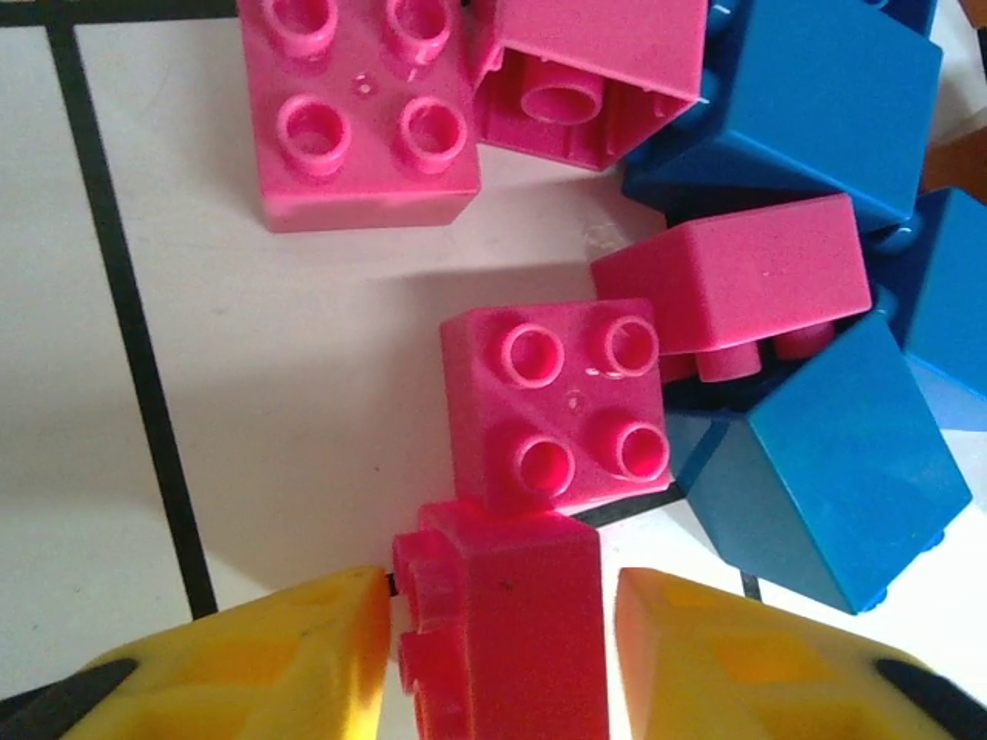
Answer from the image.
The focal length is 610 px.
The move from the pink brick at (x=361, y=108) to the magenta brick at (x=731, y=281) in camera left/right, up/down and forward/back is 2 inches right, 1 inch down and 0 inches forward.
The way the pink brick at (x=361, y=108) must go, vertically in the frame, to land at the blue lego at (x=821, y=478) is down.
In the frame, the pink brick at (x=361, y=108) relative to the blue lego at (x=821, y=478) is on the left.
